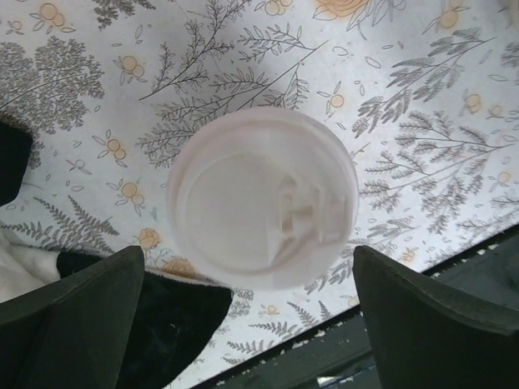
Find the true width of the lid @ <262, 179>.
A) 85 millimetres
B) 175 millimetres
A
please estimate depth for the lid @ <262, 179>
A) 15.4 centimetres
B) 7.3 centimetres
A
